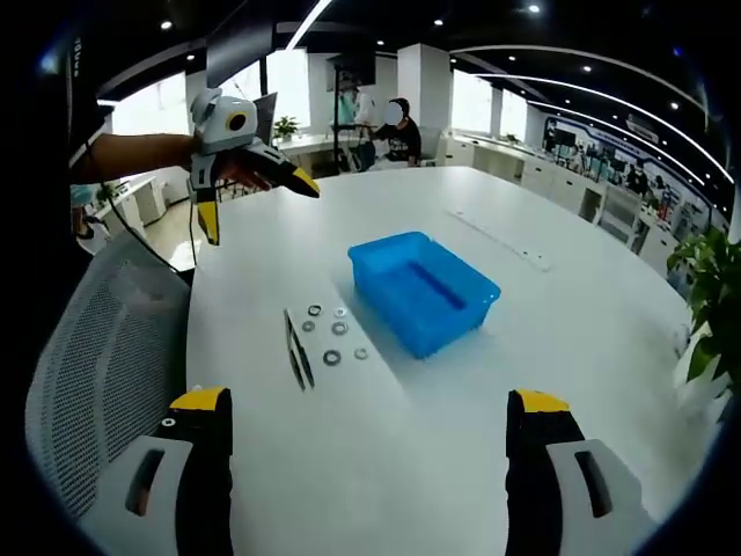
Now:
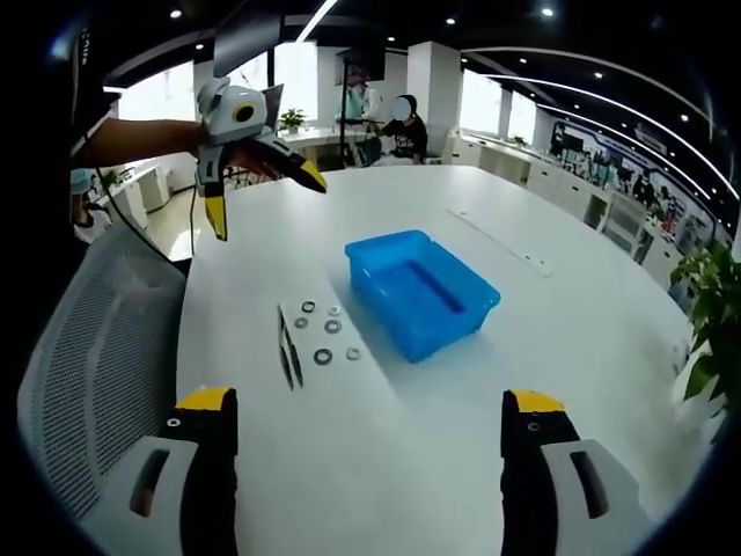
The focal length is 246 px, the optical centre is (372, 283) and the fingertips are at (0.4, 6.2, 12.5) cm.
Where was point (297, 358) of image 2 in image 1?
[306, 360]
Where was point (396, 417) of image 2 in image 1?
[402, 415]
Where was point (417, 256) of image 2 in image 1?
[418, 257]
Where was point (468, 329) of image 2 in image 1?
[471, 325]
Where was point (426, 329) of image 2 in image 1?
[430, 327]
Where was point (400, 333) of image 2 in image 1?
[405, 331]
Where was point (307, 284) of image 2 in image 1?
[312, 288]
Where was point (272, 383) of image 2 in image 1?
[281, 386]
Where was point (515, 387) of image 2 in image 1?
[520, 386]
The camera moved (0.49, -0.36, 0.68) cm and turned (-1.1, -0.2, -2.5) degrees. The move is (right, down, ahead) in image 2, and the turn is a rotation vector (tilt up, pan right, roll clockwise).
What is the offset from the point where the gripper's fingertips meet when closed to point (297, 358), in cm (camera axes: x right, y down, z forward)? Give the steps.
Same point in image 1: (306, 360)
Lens distortion: small
Corrected for the turn = (306, 360) rotated by (1.1, 0.2, 2.5) degrees = (304, 352)
Disparity in x = 304 - 297 = 7 px, too small to triangulate
Depth ≈ 23.8 cm
Right of the camera ≈ -7.8 cm
Down from the camera ≈ 7.8 cm
From the fingertips = (right, down, depth) - fingertips = (-7.8, 7.8, 23.8) - (0.4, 6.2, 12.5) = (-8.2, 1.6, 11.3) cm
Between the fingers? no
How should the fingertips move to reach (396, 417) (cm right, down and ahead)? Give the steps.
Same point in image 1: (402, 415)
Lens distortion: too large to triangulate
Depth ≈ 19.4 cm
Right of the camera ≈ 2.1 cm
Down from the camera ≈ 11.9 cm
From the fingertips = (right, down, depth) - fingertips = (2.1, 11.9, 19.4) - (0.4, 6.2, 12.5) = (1.7, 5.7, 6.9) cm
Between the fingers? no
